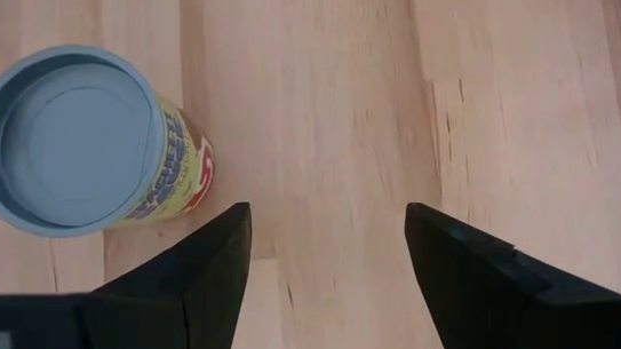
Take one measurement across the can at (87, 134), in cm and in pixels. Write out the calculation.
True size ≈ 6.2 cm
Edges: (72, 46), (103, 228)
Size in pixels = √((103 - 72)² + (228 - 46)²) = 185 px
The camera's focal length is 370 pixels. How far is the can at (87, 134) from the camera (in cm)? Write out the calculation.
Depth = focal length × true size / size in pixels = 370 × 6.2 / 185 = 12.4 cm
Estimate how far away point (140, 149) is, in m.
0.12
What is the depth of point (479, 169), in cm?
20.7
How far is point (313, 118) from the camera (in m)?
0.21
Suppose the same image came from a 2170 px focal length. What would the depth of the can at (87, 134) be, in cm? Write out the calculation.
Depth = focal length × true size / size in pixels = 2170 × 6.2 / 185 = 72.7 cm
